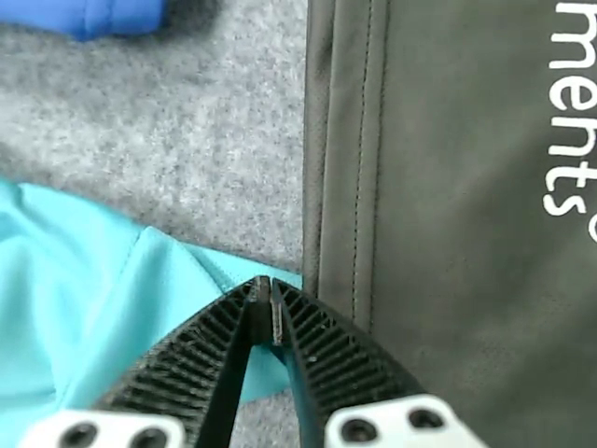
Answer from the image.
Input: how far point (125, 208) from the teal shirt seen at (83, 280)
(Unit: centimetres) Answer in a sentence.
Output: The 3D distance between point (125, 208) and the teal shirt seen at (83, 280) comes to 2.7 cm.
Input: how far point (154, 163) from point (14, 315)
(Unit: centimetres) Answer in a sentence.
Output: The 3D distance between point (154, 163) and point (14, 315) comes to 6.1 cm.
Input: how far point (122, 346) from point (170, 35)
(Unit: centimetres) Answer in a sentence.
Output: The 3D distance between point (122, 346) and point (170, 35) comes to 10.0 cm.
